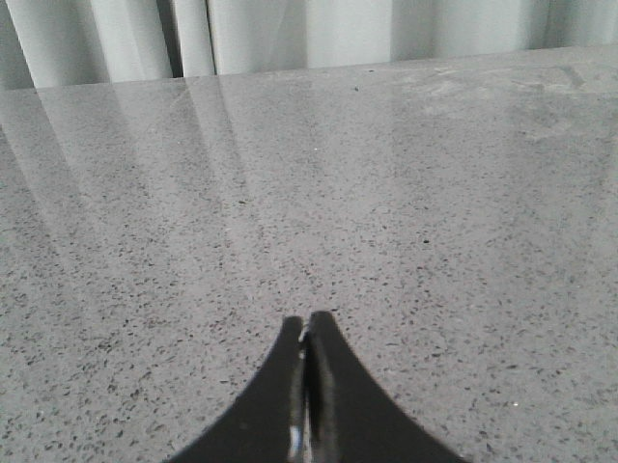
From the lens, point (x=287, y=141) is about 0.410 m away.
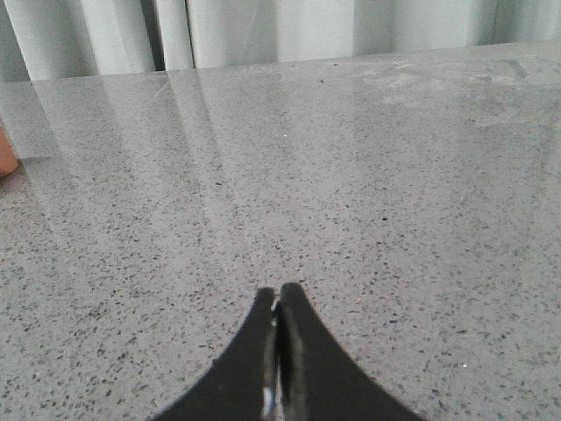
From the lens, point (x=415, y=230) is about 0.251 m away.
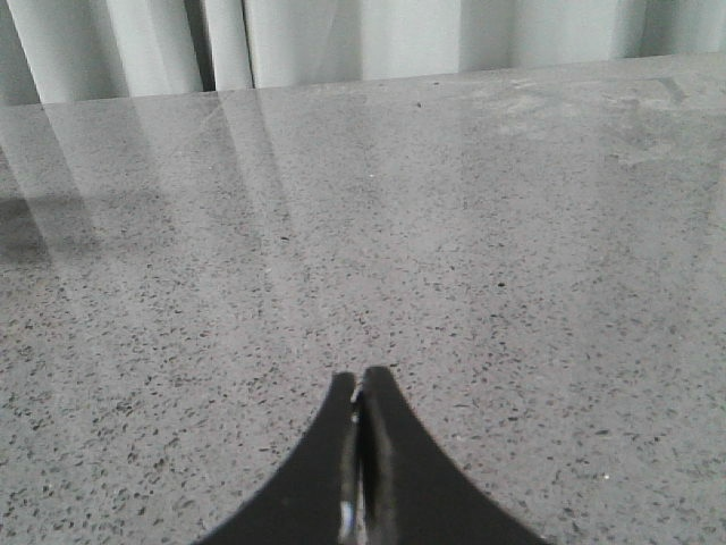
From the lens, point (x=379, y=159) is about 0.414 m away.
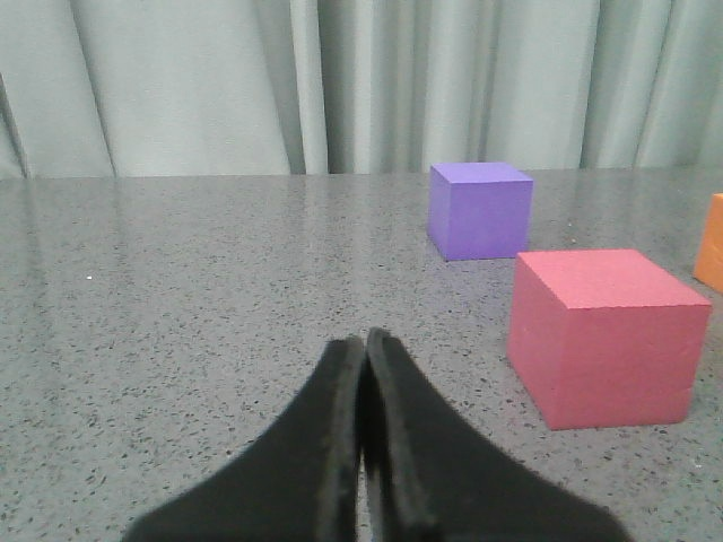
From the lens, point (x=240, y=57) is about 0.600 m away.
